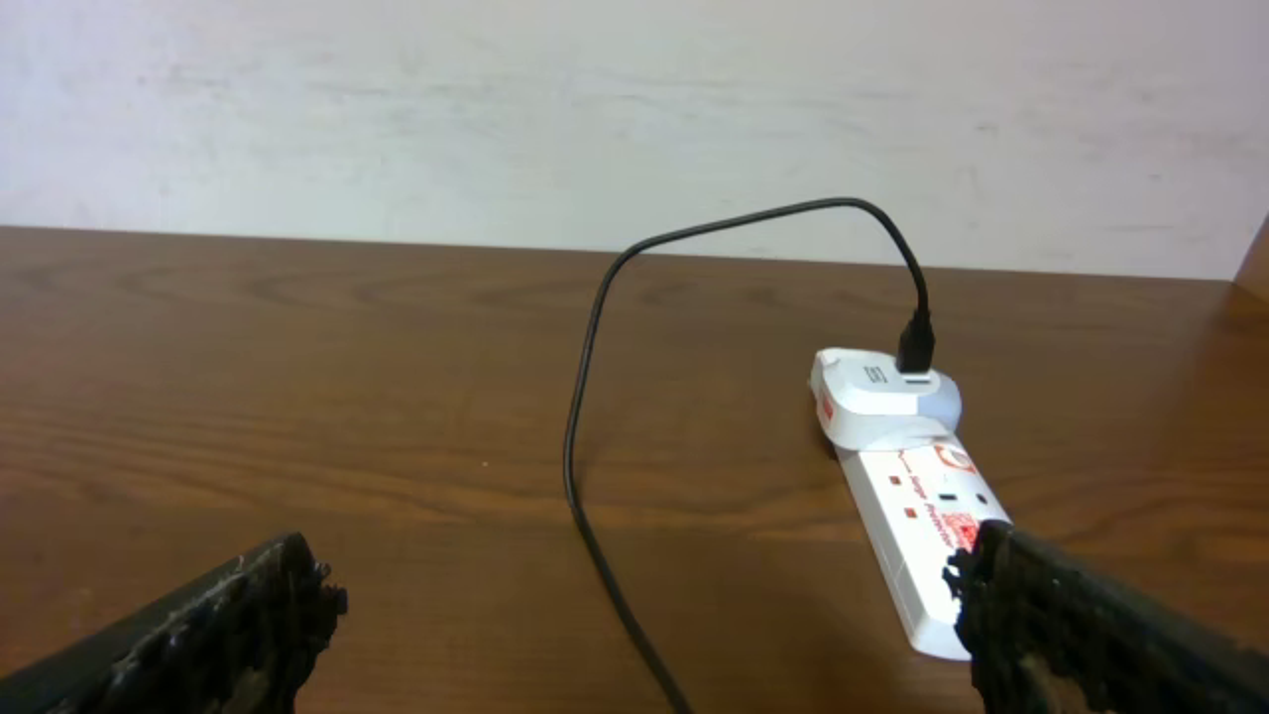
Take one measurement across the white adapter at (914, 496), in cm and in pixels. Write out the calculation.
Physical size ≈ 6.1 cm
Endpoints: (863, 518), (977, 471)
Apparent size = √((977 − 863)² + (518 − 471)²) = 123 px
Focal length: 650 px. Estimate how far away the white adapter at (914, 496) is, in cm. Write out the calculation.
Depth = focal length × physical size ÷ apparent size = 650 × 6.1 ÷ 123 = 32.2 cm
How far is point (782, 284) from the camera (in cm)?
55.5
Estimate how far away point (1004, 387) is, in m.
0.430
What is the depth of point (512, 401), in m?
0.406
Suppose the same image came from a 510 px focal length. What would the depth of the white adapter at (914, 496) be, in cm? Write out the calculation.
Depth = focal length × physical size ÷ apparent size = 510 × 6.1 ÷ 123 = 25.3 cm
